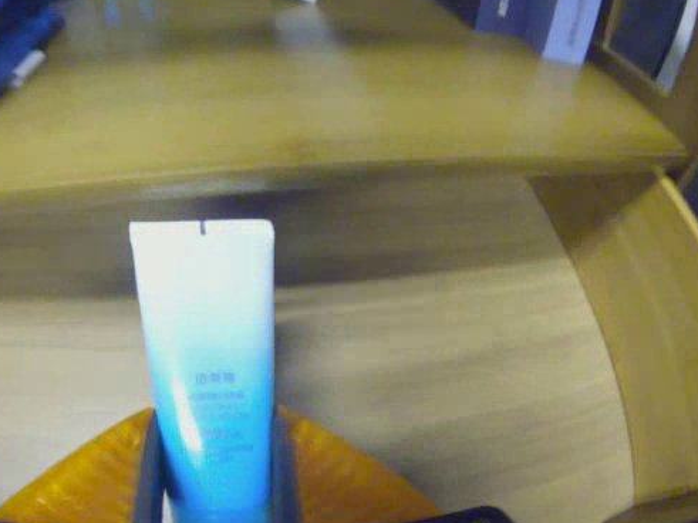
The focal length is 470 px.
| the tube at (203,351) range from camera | 11.4cm |
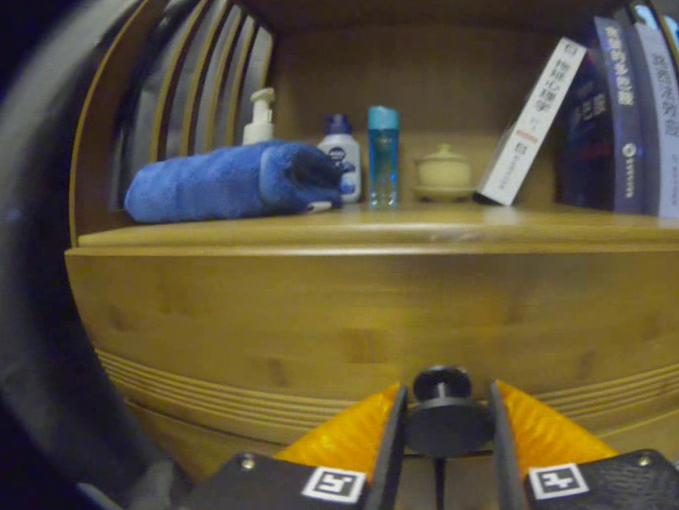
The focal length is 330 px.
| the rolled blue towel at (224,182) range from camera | 22.0cm |
